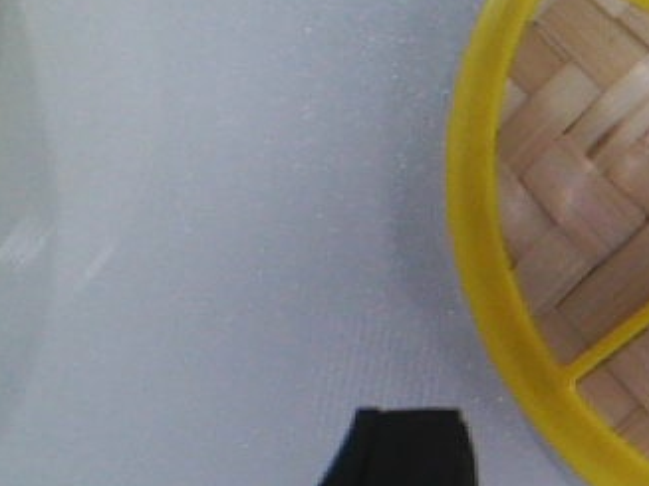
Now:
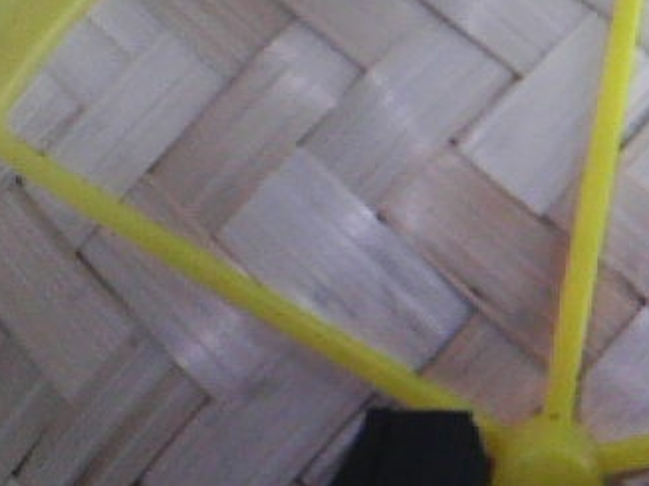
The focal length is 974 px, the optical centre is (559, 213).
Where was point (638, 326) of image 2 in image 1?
out of view
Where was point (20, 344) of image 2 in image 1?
[578, 63]
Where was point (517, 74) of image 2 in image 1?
out of view
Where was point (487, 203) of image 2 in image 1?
out of view
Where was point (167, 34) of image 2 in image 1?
out of view
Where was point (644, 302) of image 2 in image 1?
out of view
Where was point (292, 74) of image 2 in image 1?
out of view
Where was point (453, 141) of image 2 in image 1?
out of view
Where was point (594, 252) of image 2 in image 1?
out of view
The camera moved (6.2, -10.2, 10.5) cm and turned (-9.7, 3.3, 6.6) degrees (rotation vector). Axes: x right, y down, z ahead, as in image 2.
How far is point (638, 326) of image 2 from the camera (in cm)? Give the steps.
In image 1: out of view, so can't triangulate
Estimated depth ≈ 13.4 cm
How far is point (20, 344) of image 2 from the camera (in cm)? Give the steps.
In image 1: (578, 63)
Lens distortion: too large to triangulate
Estimated depth ≈ 14.4 cm
